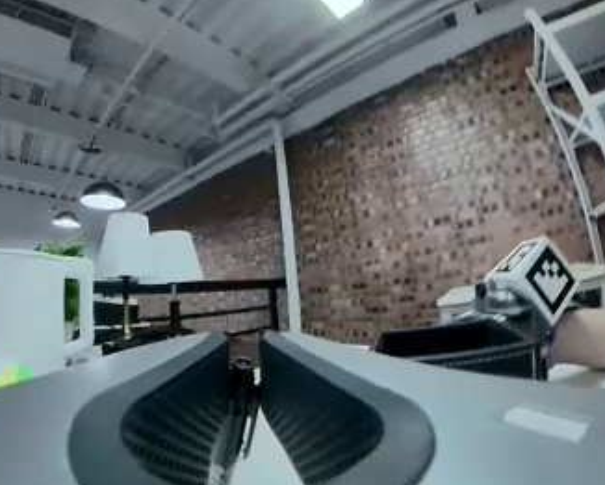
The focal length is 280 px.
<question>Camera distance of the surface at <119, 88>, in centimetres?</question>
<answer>Estimated at 206.1 centimetres.</answer>
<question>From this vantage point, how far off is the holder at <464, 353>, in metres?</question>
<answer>About 0.134 metres.</answer>
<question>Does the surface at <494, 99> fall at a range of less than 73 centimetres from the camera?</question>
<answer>No.</answer>
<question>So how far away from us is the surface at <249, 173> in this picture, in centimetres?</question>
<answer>It's 320.6 centimetres away.</answer>
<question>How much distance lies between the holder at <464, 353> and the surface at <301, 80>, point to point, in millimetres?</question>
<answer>2668 millimetres or so.</answer>
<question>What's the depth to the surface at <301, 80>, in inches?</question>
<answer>The depth is 91.4 inches.</answer>
